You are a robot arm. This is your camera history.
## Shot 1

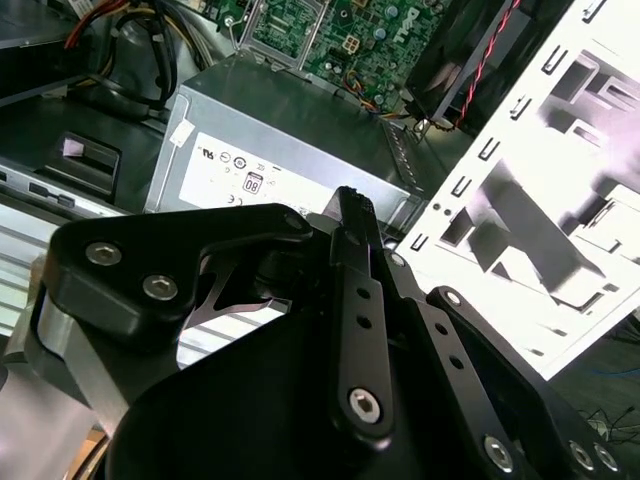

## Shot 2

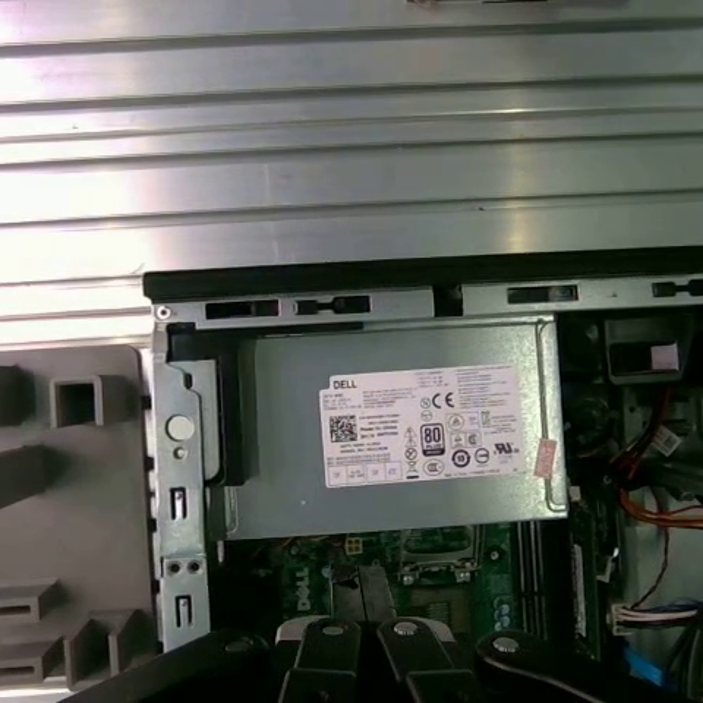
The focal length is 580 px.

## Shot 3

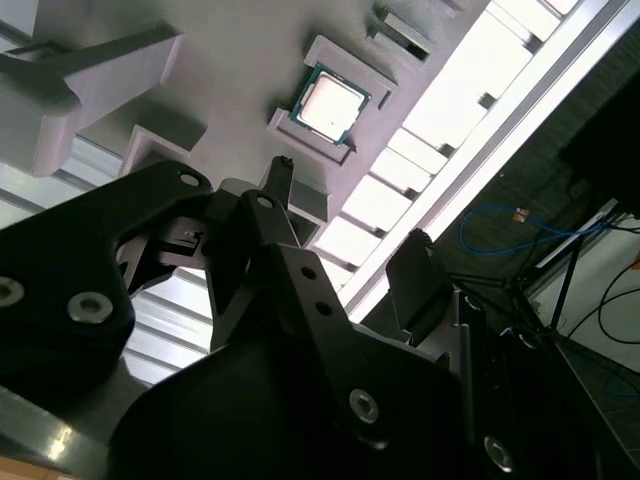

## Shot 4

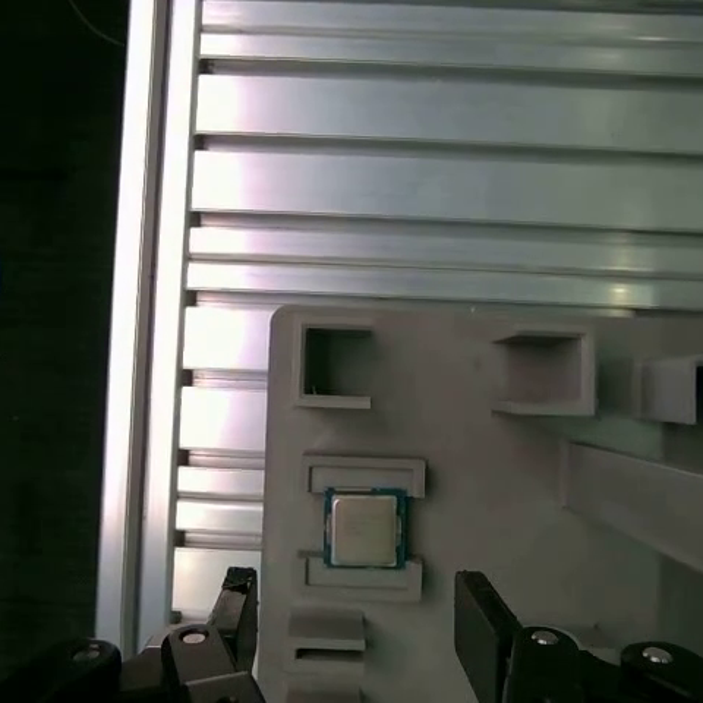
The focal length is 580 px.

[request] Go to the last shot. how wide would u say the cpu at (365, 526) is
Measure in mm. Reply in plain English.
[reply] That'd be about 38 mm.
